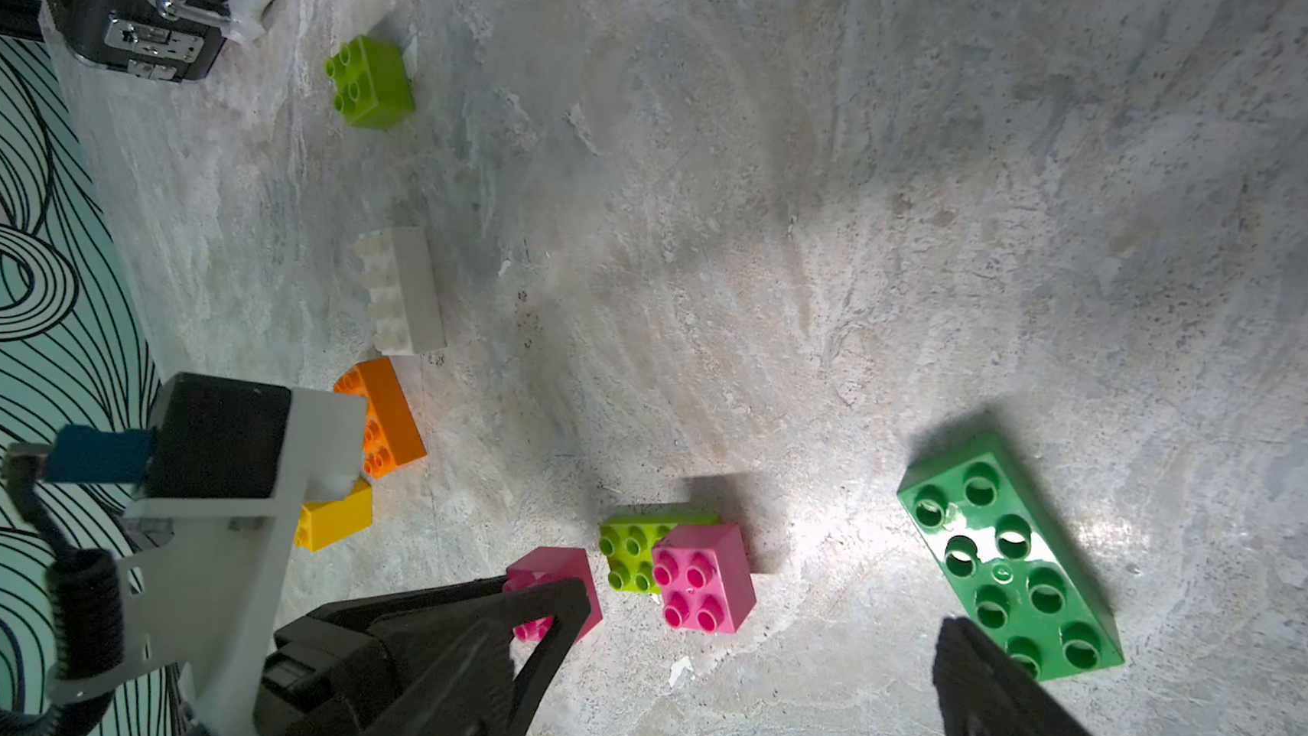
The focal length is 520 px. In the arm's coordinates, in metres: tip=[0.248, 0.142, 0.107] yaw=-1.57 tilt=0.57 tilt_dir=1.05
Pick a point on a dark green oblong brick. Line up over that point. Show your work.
Dark green oblong brick: pixel (1009, 562)
Going straight down, the gripper lands at: (861, 453)
Offset right in the picture ~ 0.048 m
Offset up in the picture ~ -0.016 m
Picture right, in the arm's axes = (cos(yaw), sin(yaw)) = (cos(-1.57), sin(-1.57)) = (0.001, -1.000)
Picture up, in the arm's axes = (-sin(yaw), cos(yaw)) = (1.000, 0.001)
Move = offset right * picture right + offset up * picture up = 0.048 * (0.001, -1.000) + (-0.016) * (1.000, 0.001) = (-0.016, -0.048) m
Goal = tip + move = (0.248, 0.142) + (-0.016, -0.048) = (0.232, 0.094) m
Length of the move = sqrt((-0.016)**2 + (-0.048)**2) = 0.051 m
Lined up before the move (within 0.02 m)? 0.051 >= 0.02, so no
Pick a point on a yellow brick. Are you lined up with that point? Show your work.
Yellow brick: pixel (333, 518)
Going straight down, the gripper lands at: (861, 453)
Offset right in the picture ~ -0.338 m
Offset up in the picture ~ -0.100 m
Picture right, in the arm's axes = (cos(yaw), sin(yaw)) = (cos(-1.57), sin(-1.57)) = (0.001, -1.000)
Picture up, in the arm's axes = (-sin(yaw), cos(yaw)) = (1.000, 0.001)
Move = offset right * picture right + offset up * picture up = -0.338 * (0.001, -1.000) + (-0.100) * (1.000, 0.001) = (-0.100, 0.338) m
Goal = tip + move = (0.248, 0.142) + (-0.100, 0.338) = (0.148, 0.480) m
Length of the move = sqrt((-0.100)**2 + 0.338**2) = 0.352 m
Lined up (within 0.02 m)? 0.352 >= 0.02, so no
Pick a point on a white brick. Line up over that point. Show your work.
White brick: pixel (399, 291)
Going straight down, the gripper lands at: (861, 453)
Offset right in the picture ~ -0.241 m
Offset up in the picture ~ 0.045 m
Picture right, in the arm's axes = (cos(yaw), sin(yaw)) = (cos(-1.57), sin(-1.57)) = (0.001, -1.000)
Picture up, in the arm's axes = (-sin(yaw), cos(yaw)) = (1.000, 0.001)
Move = offset right * picture right + offset up * picture up = -0.241 * (0.001, -1.000) + 0.045 * (1.000, 0.001) = (0.045, 0.241) m
Goal = tip + move = (0.248, 0.142) + (0.045, 0.241) = (0.293, 0.383) m
Length of the move = sqrt(0.045**2 + 0.241**2) = 0.245 m
Lined up before the move (within 0.02 m)? 0.245 >= 0.02, so no
